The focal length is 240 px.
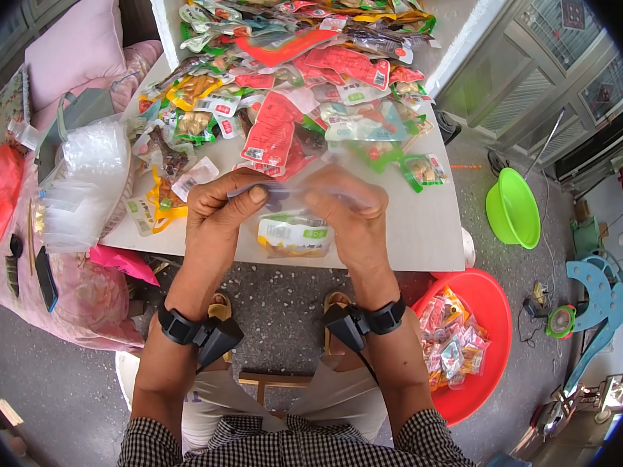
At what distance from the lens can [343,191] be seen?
217mm

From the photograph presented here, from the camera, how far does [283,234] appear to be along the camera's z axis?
0.821ft

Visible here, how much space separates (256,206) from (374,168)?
273 millimetres

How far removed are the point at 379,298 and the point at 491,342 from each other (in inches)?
41.36

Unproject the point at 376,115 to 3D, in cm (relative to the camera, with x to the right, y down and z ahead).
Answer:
(11.5, -20.4, 36.7)

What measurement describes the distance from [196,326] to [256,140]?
29.3 cm

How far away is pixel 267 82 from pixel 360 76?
6.48 inches

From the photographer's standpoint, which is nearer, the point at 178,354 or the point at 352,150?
the point at 178,354

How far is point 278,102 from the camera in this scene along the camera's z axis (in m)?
0.368

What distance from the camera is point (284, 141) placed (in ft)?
1.195

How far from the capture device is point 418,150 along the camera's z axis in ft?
1.533

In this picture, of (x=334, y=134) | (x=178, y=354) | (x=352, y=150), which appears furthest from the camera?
(x=352, y=150)

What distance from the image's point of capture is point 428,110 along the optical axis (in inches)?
20.26

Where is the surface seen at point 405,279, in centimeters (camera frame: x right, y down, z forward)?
(37.6, 18.3, 89.3)

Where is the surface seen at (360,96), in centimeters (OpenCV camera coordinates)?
(7.8, -21.5, 32.4)

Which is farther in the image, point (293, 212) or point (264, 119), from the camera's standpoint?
point (264, 119)

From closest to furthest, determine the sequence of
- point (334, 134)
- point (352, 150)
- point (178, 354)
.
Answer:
point (178, 354)
point (334, 134)
point (352, 150)

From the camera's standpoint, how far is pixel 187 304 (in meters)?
0.217

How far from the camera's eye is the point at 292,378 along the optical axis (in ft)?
2.383

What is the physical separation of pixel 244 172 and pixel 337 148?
10.26 inches

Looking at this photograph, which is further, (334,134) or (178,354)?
(334,134)

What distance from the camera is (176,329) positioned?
0.209 m

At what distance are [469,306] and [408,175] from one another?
0.778 meters
